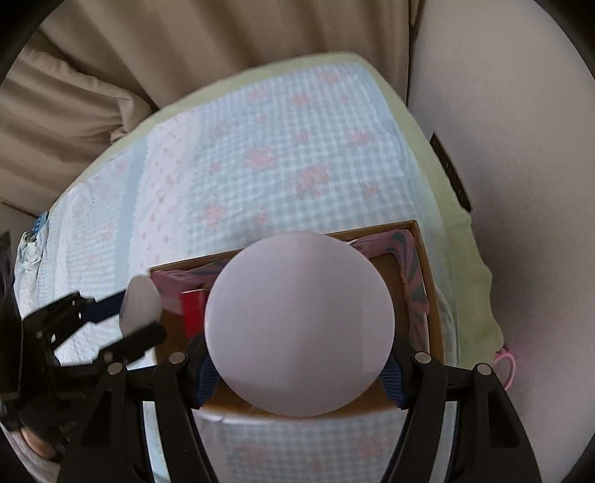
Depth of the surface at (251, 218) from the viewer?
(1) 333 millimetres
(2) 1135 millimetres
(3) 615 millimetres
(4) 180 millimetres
1
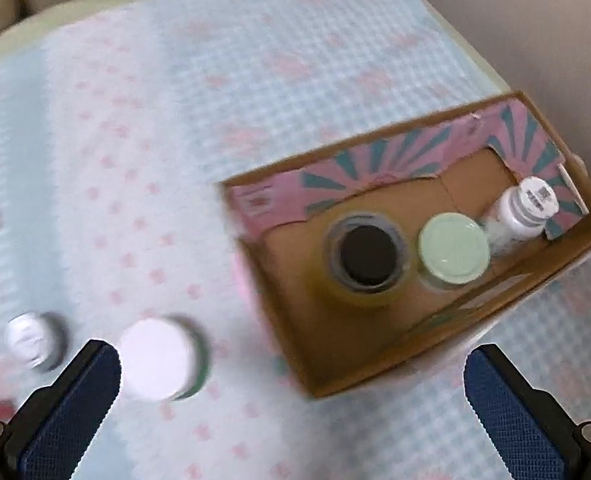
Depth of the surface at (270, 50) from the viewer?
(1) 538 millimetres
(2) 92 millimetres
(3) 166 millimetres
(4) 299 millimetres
1
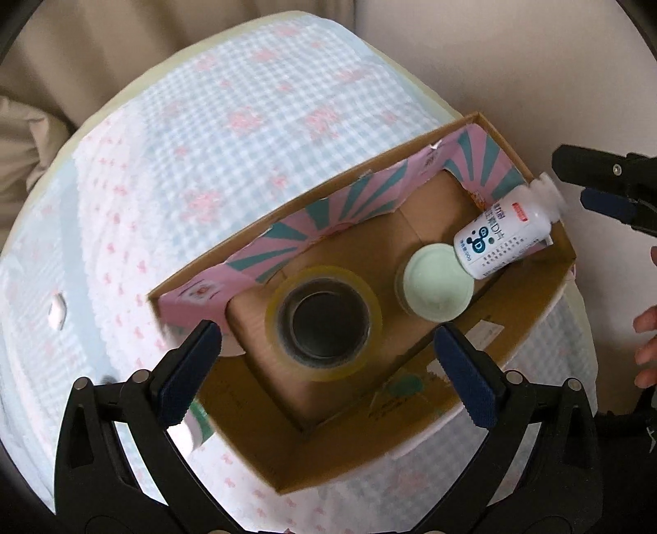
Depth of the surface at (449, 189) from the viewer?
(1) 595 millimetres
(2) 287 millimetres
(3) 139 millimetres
2
